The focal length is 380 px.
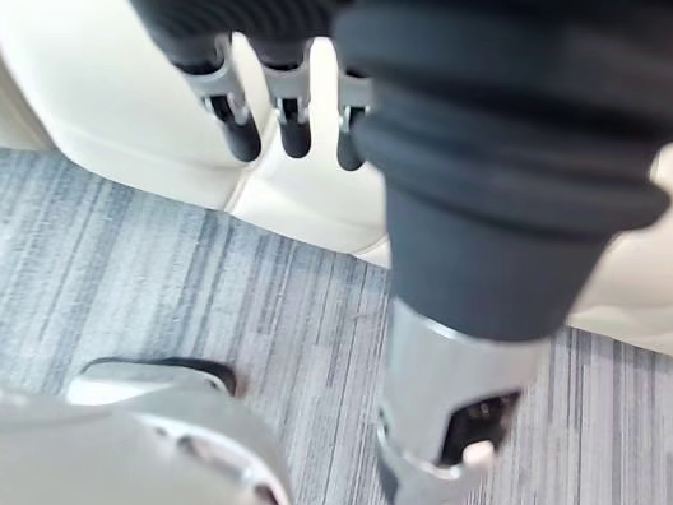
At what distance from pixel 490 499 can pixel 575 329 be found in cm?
38.3

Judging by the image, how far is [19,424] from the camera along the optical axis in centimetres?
12.6

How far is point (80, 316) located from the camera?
55.3cm

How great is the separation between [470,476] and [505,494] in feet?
2.604

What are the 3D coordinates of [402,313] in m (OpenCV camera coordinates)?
(0.012, 0.011, 0.069)

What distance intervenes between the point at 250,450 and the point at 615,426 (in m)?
0.907

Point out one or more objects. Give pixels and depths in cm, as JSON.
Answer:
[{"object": "dark ribbed cover", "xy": [501, 116], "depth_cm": 4.5}]

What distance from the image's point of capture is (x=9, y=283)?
540 mm

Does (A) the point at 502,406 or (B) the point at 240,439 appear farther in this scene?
(B) the point at 240,439

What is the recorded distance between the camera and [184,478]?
0.166m

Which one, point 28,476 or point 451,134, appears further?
point 28,476

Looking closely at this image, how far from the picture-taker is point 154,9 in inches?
2.87

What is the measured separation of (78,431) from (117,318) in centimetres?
48.8

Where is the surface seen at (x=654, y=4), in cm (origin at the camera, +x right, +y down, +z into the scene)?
(3.2, -2.5, 3.7)

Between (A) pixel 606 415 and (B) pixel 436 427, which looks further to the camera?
(A) pixel 606 415

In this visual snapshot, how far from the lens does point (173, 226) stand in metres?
0.606

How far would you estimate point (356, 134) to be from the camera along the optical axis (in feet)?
0.196

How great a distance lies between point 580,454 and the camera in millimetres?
773
